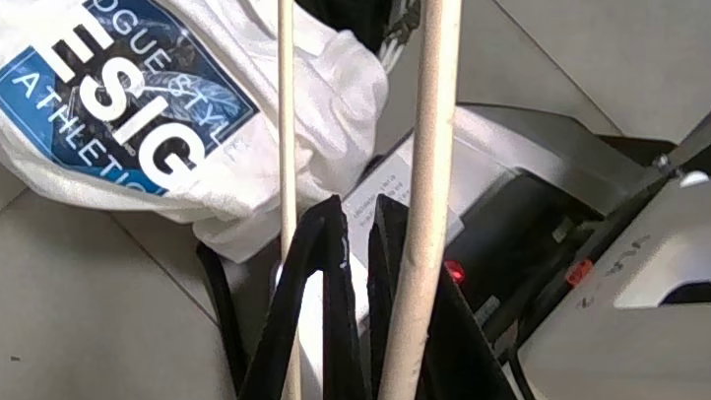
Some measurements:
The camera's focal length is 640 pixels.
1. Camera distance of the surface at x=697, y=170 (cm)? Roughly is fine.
49 cm
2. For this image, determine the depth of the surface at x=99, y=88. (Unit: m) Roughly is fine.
0.45 m
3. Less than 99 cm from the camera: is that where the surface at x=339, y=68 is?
yes
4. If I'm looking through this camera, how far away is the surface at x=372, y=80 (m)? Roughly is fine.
0.52 m
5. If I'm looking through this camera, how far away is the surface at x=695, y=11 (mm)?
1050 mm
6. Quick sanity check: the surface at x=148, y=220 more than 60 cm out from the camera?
yes
